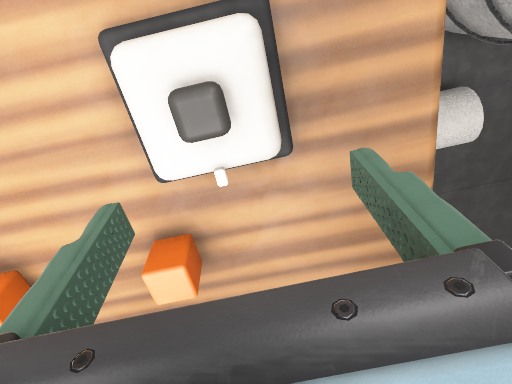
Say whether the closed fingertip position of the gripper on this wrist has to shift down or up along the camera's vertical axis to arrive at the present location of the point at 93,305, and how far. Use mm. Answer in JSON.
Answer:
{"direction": "down", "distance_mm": 40}

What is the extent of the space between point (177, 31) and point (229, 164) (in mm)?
92

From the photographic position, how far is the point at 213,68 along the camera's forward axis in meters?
0.199

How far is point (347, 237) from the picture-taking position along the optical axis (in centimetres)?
32.1

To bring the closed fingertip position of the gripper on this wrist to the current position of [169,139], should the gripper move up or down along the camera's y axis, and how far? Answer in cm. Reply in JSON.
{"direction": "up", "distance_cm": 3.8}

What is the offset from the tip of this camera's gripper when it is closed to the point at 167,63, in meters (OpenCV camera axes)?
(-0.046, -0.081, 0.043)

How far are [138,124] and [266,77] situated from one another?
9.3 centimetres

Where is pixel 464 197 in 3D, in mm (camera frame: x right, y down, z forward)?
(845, 22, 1273)

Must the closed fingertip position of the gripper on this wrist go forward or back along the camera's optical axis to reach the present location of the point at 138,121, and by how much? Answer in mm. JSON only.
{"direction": "forward", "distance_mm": 61}

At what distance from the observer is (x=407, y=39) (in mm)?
234

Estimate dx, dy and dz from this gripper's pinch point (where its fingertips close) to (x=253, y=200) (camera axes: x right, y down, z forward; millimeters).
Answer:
(7, 7, 141)

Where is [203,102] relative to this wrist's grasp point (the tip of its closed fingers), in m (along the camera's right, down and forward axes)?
(-0.023, -0.056, 0.041)

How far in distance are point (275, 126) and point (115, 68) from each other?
11.0cm

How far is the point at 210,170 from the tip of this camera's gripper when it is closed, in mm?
90

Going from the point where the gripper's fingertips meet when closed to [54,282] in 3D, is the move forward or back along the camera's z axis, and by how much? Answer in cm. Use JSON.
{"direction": "back", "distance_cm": 4.8}

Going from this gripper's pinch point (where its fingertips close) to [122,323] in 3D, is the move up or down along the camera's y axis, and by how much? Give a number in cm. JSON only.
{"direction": "down", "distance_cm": 2.6}

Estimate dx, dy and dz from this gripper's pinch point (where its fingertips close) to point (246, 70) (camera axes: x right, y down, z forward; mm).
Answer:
(3, -79, 48)

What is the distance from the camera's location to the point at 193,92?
0.191m

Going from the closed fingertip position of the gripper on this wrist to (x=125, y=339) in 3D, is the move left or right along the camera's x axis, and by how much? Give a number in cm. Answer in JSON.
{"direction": "left", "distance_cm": 1.7}

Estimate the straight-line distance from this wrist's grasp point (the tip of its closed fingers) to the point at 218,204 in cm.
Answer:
14.4
